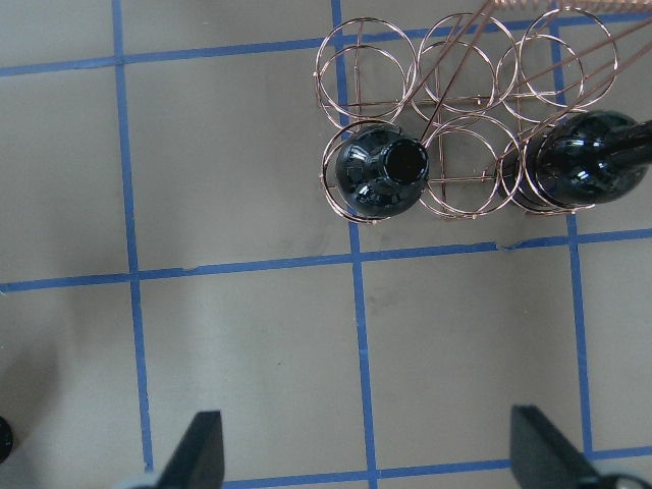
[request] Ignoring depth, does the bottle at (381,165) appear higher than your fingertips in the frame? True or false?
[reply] True.
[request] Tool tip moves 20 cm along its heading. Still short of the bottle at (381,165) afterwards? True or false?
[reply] False.
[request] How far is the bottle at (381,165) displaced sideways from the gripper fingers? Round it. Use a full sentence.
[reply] Relative to the jaws, the side-to-side position of the bottle at (381,165) is 2 cm right.
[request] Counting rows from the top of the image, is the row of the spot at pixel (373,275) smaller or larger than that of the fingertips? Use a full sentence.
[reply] The row number is smaller for the spot at pixel (373,275).
